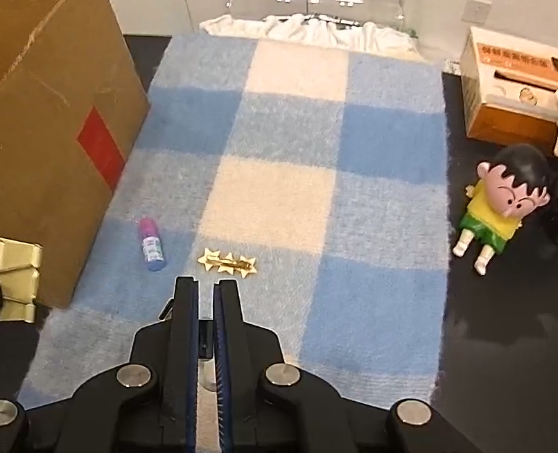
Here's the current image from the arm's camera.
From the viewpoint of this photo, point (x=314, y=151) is 19.1 inches away.
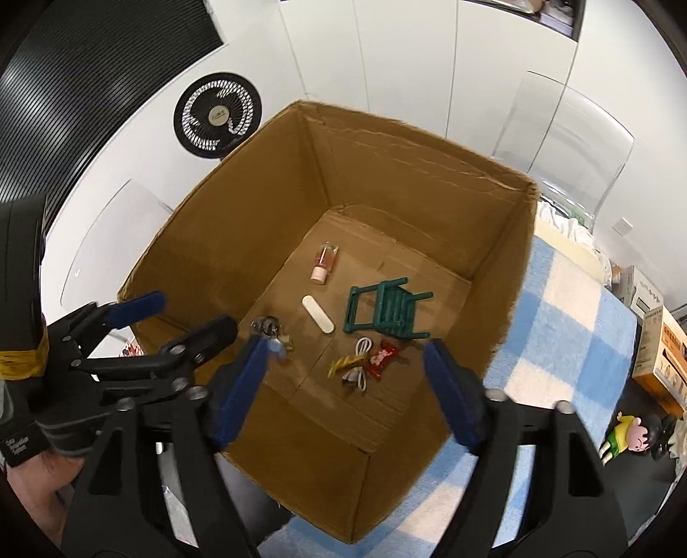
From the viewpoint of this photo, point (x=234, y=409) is 3.1 inches away.
